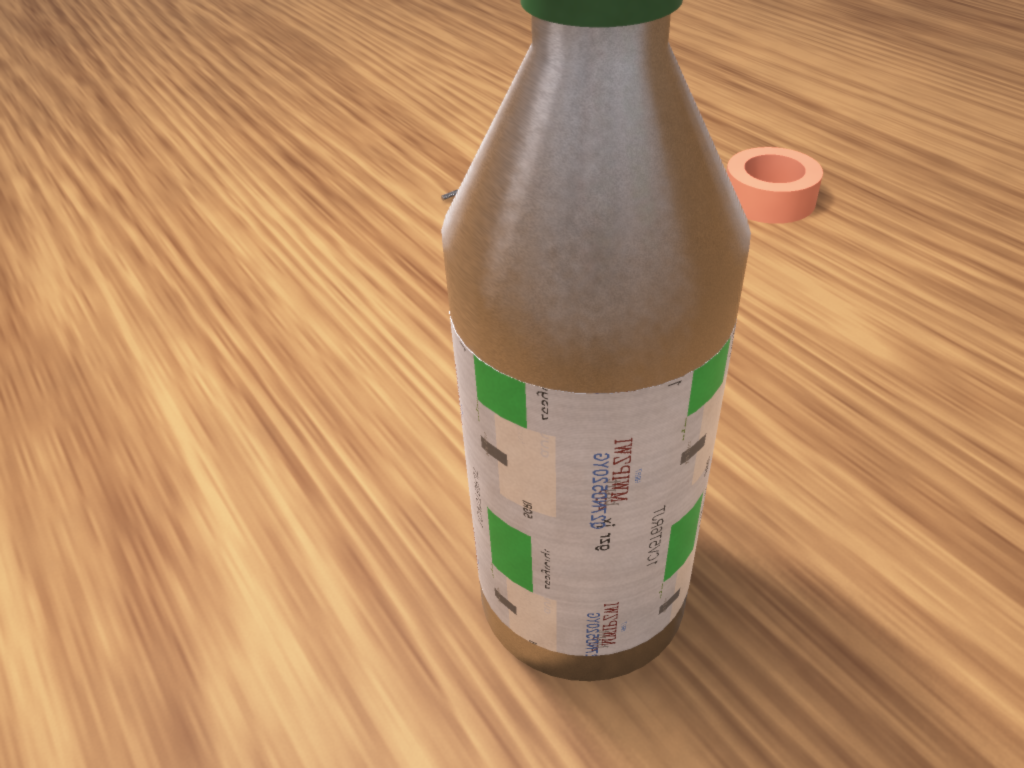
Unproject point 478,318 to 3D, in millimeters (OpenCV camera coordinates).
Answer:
(-7, -14, 177)

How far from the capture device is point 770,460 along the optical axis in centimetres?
32.1

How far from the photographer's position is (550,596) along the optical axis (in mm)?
229

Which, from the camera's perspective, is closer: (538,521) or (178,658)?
(538,521)

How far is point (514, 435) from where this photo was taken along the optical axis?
0.193m

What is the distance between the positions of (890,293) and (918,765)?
22.9 centimetres

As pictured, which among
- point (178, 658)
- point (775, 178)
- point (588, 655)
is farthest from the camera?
point (775, 178)

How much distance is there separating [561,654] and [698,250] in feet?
0.451

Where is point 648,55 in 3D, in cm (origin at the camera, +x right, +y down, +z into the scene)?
(2.5, -6.0, 15.2)

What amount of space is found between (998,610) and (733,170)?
263 millimetres

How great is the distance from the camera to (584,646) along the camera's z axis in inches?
9.57

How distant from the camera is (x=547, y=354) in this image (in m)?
0.171

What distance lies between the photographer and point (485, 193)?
0.169 metres

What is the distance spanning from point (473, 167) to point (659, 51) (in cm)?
4.5

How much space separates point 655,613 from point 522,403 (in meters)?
0.093

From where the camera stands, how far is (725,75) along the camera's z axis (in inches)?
23.23

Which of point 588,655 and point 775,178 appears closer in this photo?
point 588,655

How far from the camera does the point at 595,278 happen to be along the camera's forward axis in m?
0.161

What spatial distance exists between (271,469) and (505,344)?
0.183 metres

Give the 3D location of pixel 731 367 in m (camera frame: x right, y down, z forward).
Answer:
(0.095, -0.007, 0.361)

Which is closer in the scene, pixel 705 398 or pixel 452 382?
pixel 705 398

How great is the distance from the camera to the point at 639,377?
6.85 inches

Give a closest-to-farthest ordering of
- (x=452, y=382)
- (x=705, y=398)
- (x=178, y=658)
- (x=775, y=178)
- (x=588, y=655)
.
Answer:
(x=705, y=398), (x=588, y=655), (x=178, y=658), (x=452, y=382), (x=775, y=178)
